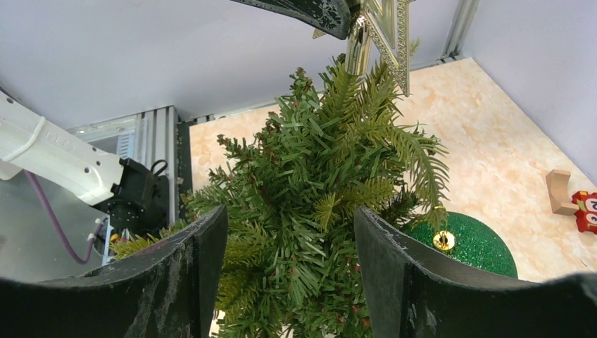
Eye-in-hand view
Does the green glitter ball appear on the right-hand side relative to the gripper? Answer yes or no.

yes

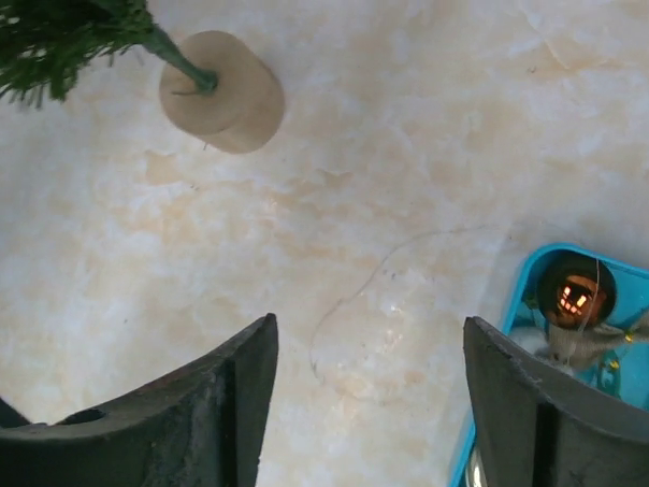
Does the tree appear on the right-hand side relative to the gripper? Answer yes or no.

no

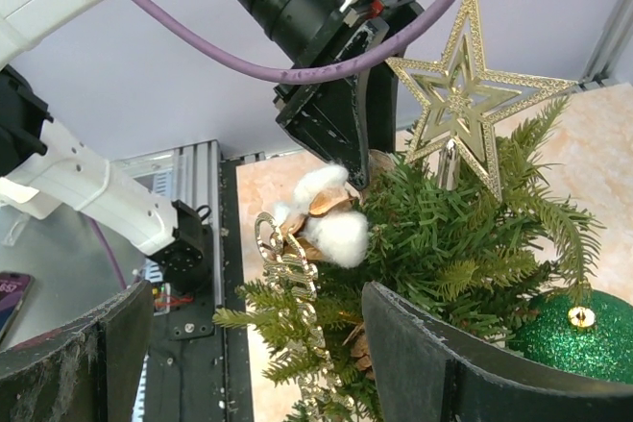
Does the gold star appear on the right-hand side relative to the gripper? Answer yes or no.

yes

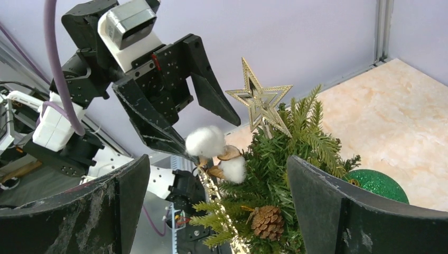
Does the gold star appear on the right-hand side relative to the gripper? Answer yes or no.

yes

